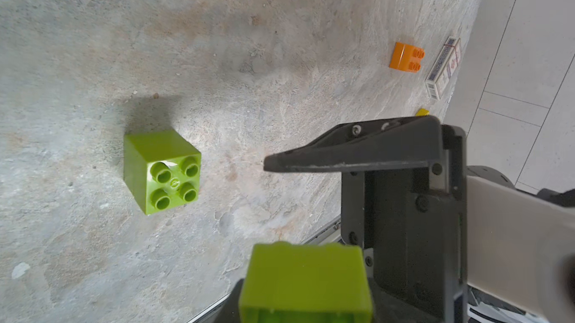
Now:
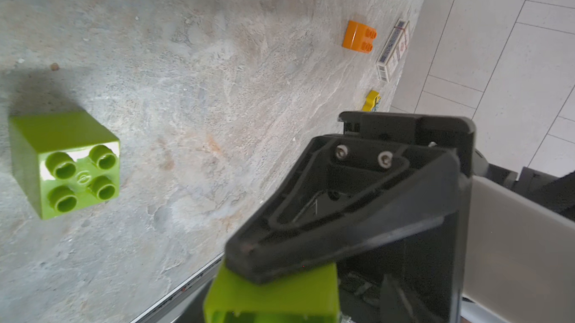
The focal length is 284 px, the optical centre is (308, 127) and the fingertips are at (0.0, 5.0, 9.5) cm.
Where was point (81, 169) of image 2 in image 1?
[174, 176]
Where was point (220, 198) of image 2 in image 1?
[274, 209]
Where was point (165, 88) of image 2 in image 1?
[233, 110]
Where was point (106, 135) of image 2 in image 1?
[192, 149]
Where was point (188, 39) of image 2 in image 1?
[252, 69]
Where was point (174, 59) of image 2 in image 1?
[241, 86]
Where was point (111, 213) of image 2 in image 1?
[187, 215]
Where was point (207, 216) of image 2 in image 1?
[263, 225]
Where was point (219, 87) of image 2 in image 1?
[276, 108]
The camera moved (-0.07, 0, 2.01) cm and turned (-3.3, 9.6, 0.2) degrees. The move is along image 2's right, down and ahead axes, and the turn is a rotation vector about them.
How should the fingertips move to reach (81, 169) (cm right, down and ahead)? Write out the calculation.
Match in image 1: (174, 176)
Lens distortion: small
With the camera's turn undone = (174, 176) rotated by (3.3, -9.6, -0.2) degrees = (112, 164)
Disparity in x = 112 - 81 = 31 px
Pixels from centre = 112 - 308 = -196 px
Depth = (focal length · move right - pixels from centre · move ahead) / disparity = (284 · (-0.07) - (-196) · 2.01) / 31 = (-19.88 - (-393.96)) / 31 = 374.08 / 31 = 12.1 cm
Right of the camera ≈ -9.7 cm
Down from the camera ≈ 1.6 cm
Offset = (right, down, depth) - fingertips = (-9.7, 1.6, 12.1) - (0.0, 5.0, 9.5) = (-9.7, -3.4, 2.6) cm
Between the fingers? no
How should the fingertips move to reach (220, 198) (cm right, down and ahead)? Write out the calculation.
Match in image 1: (274, 209)
Lens distortion: small
With the camera's turn undone = (274, 209) rotated by (3.3, -9.6, -0.2) degrees = (225, 194)
Disparity in x = 225 - 220 = 5 px, too small to triangulate
Estimated depth ≈ 27.8 cm
Right of the camera ≈ -8.6 cm
Down from the camera ≈ 6.4 cm
Offset = (right, down, depth) - fingertips = (-8.6, 6.4, 27.8) - (0.0, 5.0, 9.5) = (-8.6, 1.4, 18.3) cm
Between the fingers? no
